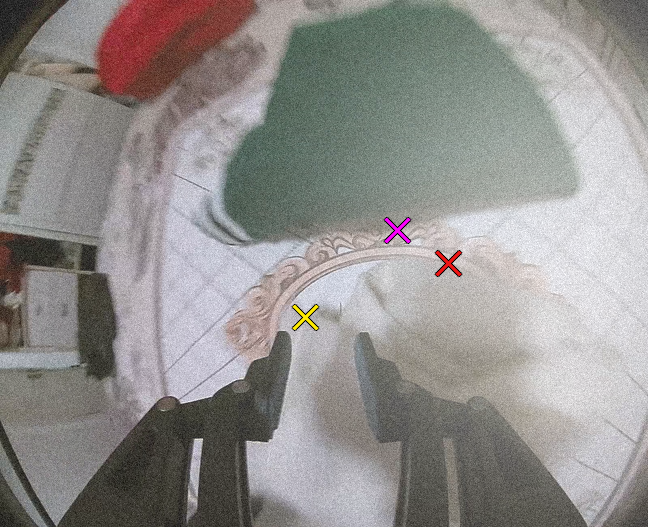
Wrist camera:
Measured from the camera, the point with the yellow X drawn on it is 0.267 metres away.
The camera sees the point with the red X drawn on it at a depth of 0.222 metres.
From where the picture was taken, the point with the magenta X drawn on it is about 0.244 metres away.
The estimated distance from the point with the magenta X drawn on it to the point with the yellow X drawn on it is 0.133 metres.
